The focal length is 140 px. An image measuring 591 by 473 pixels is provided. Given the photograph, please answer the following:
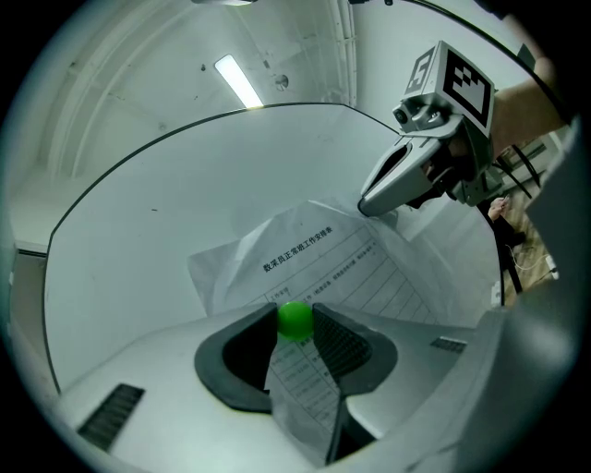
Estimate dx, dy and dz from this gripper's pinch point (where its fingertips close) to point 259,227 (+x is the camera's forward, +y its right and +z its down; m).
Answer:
(0.023, -0.042, -0.061)

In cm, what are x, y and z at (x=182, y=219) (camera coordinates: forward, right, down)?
(12.8, -12.4, -1.8)

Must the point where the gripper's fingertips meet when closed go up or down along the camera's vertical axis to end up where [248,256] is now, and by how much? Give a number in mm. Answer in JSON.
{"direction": "up", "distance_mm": 35}

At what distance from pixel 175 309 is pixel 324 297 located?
0.127 meters

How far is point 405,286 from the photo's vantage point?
0.386 ft

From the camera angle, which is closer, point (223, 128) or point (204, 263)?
point (204, 263)

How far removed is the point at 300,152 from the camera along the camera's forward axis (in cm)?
20.8

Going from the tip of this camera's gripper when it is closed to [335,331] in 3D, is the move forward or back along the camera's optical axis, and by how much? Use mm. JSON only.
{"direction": "back", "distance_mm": 43}

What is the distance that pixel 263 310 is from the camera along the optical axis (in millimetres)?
86

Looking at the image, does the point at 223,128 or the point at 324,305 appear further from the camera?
the point at 223,128

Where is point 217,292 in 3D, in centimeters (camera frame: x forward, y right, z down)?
(10.0, -6.3, 4.6)

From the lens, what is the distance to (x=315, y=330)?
9.7cm

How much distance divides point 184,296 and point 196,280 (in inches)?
0.69

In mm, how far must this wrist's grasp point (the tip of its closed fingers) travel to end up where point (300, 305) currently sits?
7

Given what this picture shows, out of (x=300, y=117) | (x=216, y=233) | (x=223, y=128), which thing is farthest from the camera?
(x=300, y=117)

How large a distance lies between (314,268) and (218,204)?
122 mm

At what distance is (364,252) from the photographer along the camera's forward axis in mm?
131

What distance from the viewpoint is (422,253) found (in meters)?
0.141

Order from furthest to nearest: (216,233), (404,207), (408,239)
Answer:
(404,207)
(408,239)
(216,233)

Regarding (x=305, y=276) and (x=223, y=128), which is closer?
(x=305, y=276)

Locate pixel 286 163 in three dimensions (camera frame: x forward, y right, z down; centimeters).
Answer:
(18.9, -1.2, -10.6)

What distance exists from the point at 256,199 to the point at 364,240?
126 millimetres

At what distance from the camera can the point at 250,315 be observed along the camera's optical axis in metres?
0.074

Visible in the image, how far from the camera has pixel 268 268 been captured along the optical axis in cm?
11.5

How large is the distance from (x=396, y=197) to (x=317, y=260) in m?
0.095

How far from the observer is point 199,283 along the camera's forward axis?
102 mm

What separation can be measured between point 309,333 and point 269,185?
16.2cm
